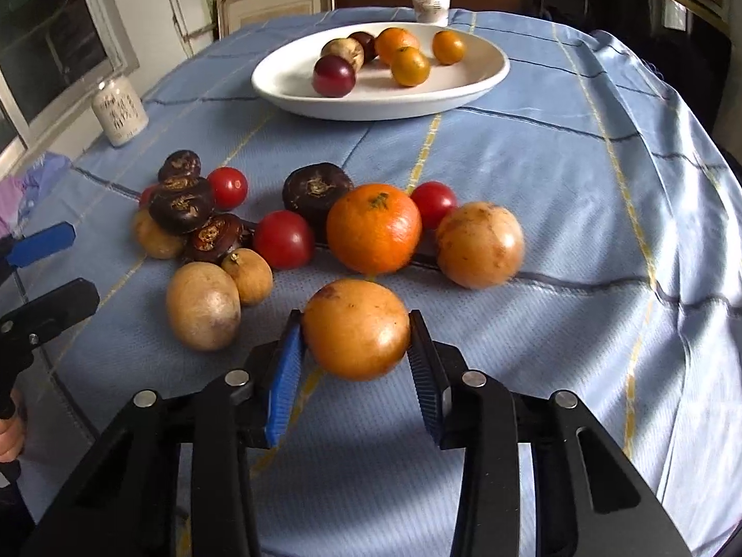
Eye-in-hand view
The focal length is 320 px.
In a left-right flipped copy of this picture, which side would the red tomato near (282, 239) be on relative to the tan speckled fruit near (480, 245), right or left?
(A) left
(B) right
B
If a scanner read the photo column by column starting from the right, which would it reach first: the tan speckled fruit near (480, 245) or the red tomato near (282, 239)?
(A) the tan speckled fruit
(B) the red tomato
A
